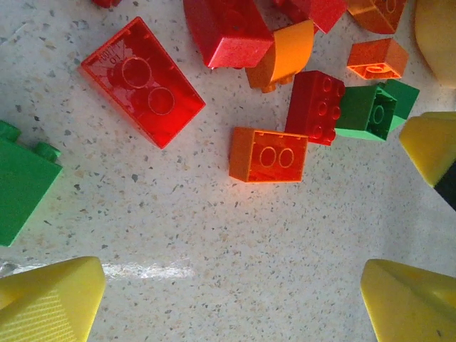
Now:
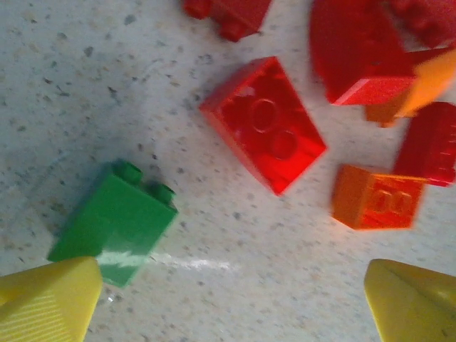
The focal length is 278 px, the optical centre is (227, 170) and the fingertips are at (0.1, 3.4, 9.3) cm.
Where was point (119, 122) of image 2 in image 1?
out of view
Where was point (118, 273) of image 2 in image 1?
[1, 232]
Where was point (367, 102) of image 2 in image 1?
[238, 65]
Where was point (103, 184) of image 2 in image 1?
out of view
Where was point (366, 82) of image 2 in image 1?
[227, 41]
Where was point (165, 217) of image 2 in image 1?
[50, 172]
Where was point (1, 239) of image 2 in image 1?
out of view
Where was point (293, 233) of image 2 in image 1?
[196, 194]
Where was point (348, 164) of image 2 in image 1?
[237, 126]
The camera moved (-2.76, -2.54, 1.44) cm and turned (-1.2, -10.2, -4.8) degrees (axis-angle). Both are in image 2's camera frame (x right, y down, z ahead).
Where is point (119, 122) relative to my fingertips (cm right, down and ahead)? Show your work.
Same point in image 1: out of view, so can't triangulate
Depth ≈ 10.8 cm
Right of the camera = (x - centre x) * depth / focal length = (119 - 227) * 10.8 / 278 = -4.2 cm
Down from the camera = (y - centre y) * depth / focal length = (122 - 170) * 10.8 / 278 = -1.9 cm
Offset = (right, down, depth) - fingertips = (-4.2, -1.9, 10.8) - (0.1, 3.4, 9.3) = (-4.3, -5.3, 1.5) cm
Is that point where the fingertips would close? no
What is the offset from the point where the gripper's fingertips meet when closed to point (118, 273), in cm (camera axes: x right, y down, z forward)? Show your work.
Same point in image 1: (1, 232)
Lens distortion: small
Corrected for the turn = (1, 232) rotated by (1.2, 10.2, 4.8) degrees = (71, 204)
Shift in y = 204 - 273 = -69 px
Pixels from centre = 204 - 170 = 34 px
Depth = (focal length * move down - pixels from centre * move ahead) / shift = (278 * (-2.54) - 34 * 1.44) / (-69) = (-706.12 - 48.96) / (-69) = -755.08 / (-69) = 10.9 cm
Right of the camera = (x - centre x) * depth / focal length = (118 - 227) * 10.9 / 278 = -4.3 cm
Down from the camera = (y - centre y) * depth / focal length = (273 - 170) * 10.9 / 278 = 4.0 cm
Offset = (right, down, depth) - fingertips = (-4.3, 4.0, 10.9) - (0.1, 3.4, 9.3) = (-4.4, 0.6, 1.6) cm
Is that point where the fingertips would close? maybe
